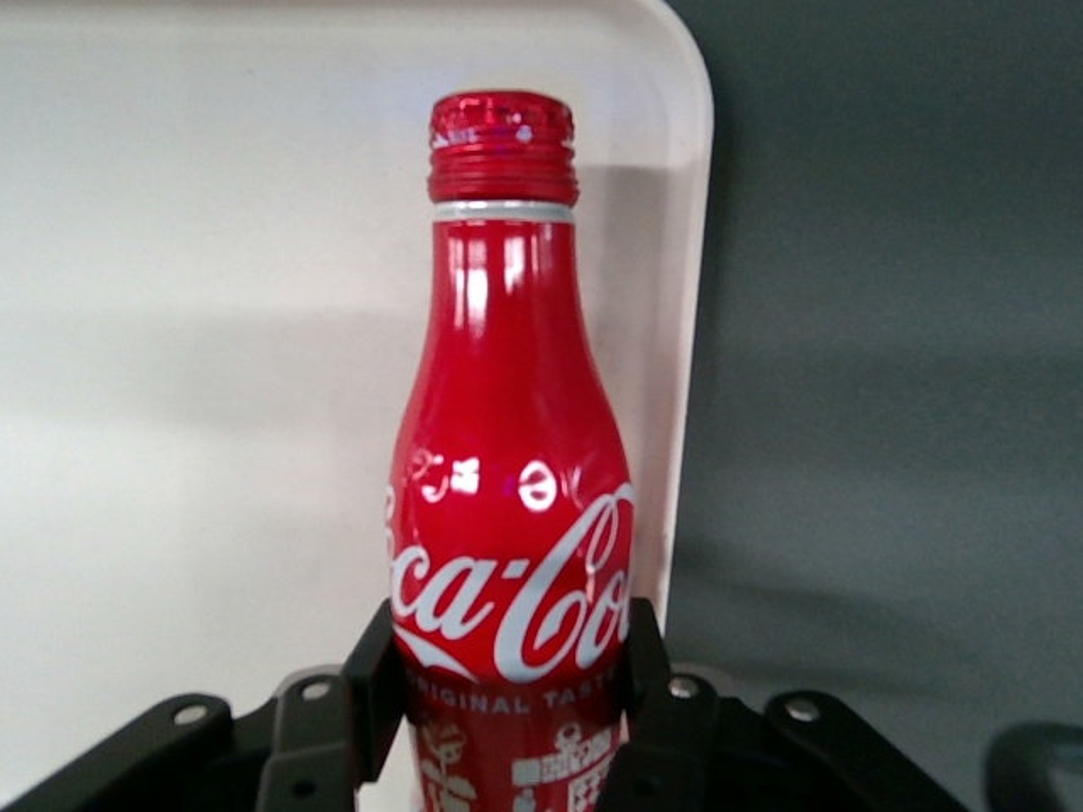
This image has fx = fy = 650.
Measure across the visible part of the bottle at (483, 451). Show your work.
Actual size ≈ 4.1 cm
Edges: (395, 451), (621, 451)
Size in pixels = 621 - 395 = 226 px
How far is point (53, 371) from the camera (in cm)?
20.2
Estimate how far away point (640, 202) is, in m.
0.170
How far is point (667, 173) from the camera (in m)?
0.168
